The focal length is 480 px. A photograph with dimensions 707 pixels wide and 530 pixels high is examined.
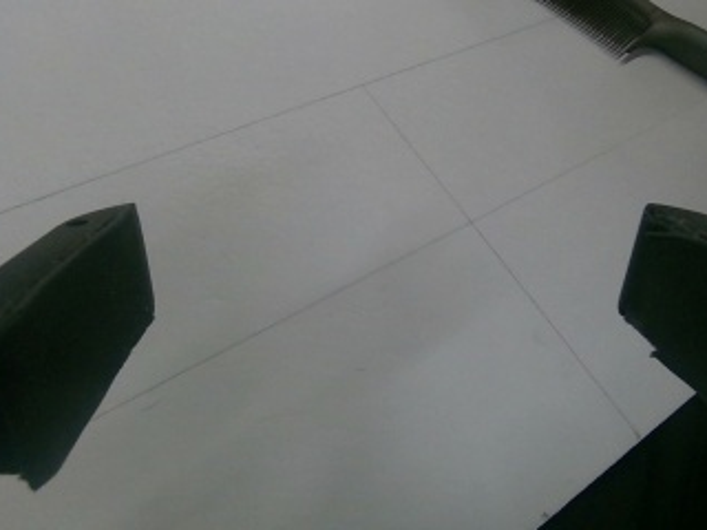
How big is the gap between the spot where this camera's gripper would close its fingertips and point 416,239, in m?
0.103

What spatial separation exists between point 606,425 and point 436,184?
4.79 inches

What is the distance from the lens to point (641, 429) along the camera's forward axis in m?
0.182

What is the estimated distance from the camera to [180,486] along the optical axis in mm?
154

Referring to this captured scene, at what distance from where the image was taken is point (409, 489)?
6.39 inches

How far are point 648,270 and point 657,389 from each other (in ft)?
0.470

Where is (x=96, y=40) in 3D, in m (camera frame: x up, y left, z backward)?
(0.111, 0.127, -0.236)

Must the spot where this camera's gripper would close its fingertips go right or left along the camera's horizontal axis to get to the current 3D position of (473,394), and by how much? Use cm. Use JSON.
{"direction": "right", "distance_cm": 4.0}

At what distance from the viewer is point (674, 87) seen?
0.908 ft

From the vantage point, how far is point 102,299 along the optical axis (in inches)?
2.86

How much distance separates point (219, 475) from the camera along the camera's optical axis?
157 millimetres

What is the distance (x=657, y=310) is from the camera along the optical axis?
0.077 meters

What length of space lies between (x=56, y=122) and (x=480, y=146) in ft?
0.643

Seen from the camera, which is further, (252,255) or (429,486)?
(252,255)

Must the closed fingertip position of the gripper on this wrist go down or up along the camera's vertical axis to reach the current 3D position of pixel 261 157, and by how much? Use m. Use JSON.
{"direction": "up", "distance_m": 0.044}

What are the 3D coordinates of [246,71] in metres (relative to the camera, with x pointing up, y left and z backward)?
(0.097, 0.054, -0.240)

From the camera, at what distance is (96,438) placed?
0.157m

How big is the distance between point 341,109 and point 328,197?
0.053 meters

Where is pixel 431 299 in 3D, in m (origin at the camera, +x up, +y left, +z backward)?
(-0.014, -0.032, -0.196)

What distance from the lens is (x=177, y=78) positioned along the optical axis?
23.2 centimetres

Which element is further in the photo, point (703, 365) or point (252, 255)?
point (252, 255)

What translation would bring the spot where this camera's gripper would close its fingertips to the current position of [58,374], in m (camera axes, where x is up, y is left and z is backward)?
(-0.019, 0.045, 0.044)

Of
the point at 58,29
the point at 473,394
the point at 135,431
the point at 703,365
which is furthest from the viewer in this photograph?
the point at 58,29

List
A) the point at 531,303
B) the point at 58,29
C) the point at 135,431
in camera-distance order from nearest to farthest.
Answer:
1. the point at 135,431
2. the point at 531,303
3. the point at 58,29

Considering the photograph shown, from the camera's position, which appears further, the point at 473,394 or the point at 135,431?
the point at 473,394

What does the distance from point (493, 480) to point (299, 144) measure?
0.529 feet

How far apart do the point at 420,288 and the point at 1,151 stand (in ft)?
0.607
